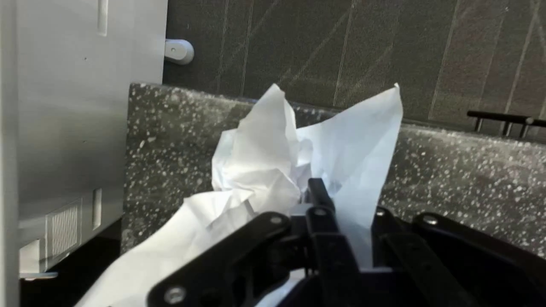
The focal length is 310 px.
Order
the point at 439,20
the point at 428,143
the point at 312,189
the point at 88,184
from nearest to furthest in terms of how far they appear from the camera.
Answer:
the point at 312,189, the point at 428,143, the point at 88,184, the point at 439,20

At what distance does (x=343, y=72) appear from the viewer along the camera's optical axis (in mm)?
996

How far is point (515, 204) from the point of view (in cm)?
18.8

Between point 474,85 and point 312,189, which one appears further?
point 474,85

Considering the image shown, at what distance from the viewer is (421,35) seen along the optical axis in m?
0.96

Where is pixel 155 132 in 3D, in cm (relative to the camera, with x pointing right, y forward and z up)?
(-7.4, 19.4, 1.4)

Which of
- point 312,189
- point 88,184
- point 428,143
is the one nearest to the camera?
point 312,189

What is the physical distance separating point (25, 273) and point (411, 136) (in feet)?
2.04

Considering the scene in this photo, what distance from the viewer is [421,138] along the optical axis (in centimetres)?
18.4

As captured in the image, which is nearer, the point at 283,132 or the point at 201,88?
the point at 283,132

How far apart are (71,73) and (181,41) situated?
45.3cm

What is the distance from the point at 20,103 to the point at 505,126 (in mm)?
753

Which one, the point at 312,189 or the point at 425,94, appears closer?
the point at 312,189

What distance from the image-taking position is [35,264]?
583mm

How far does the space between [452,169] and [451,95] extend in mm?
943

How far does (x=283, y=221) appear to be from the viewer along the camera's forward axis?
0.12 meters

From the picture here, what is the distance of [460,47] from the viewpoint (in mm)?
956

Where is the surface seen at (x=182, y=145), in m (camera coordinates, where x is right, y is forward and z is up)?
(-0.057, 0.194, 0.006)

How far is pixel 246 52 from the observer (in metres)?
1.00

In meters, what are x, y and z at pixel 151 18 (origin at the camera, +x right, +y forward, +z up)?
(-0.341, 0.869, 0.380)

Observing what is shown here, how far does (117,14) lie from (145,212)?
0.68 m

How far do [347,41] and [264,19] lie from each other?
0.27 meters

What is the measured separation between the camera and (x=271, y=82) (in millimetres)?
1018
